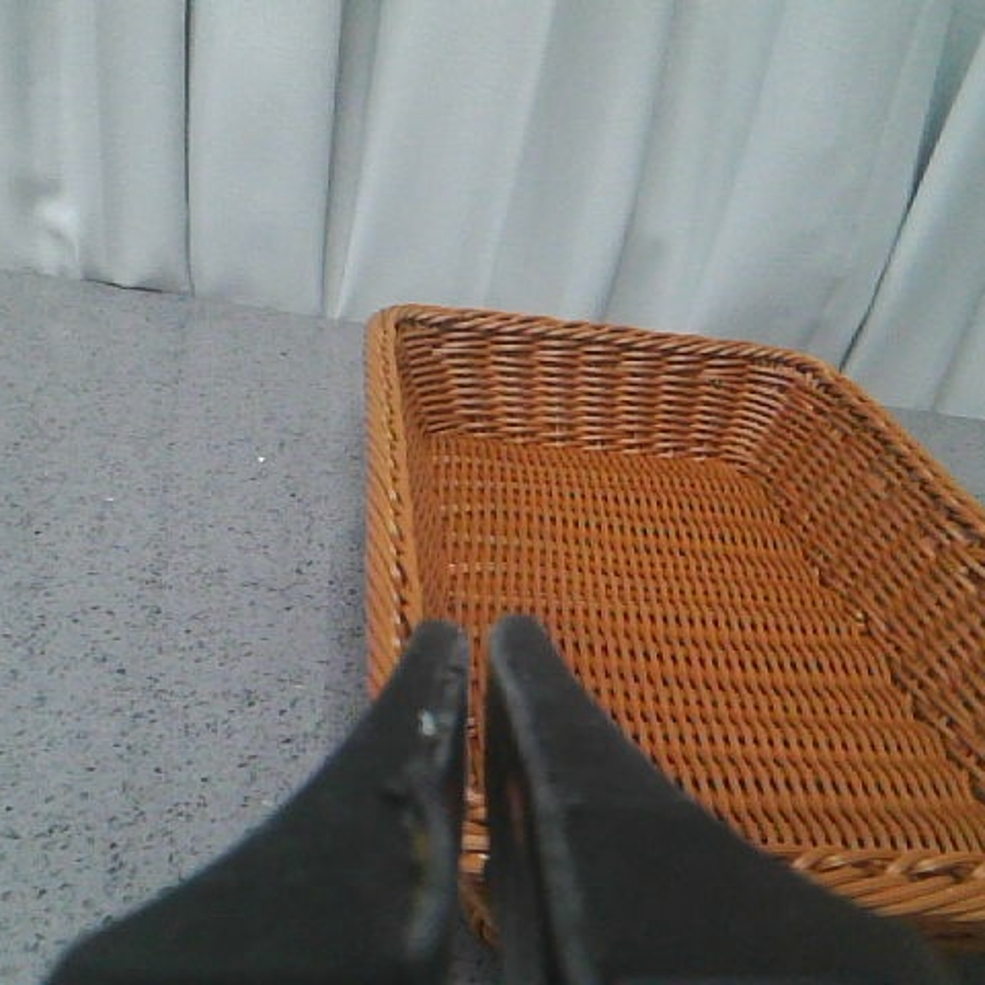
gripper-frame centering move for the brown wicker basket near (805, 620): 13.6cm right and 13.4cm down.
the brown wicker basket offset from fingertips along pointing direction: 25.7cm.
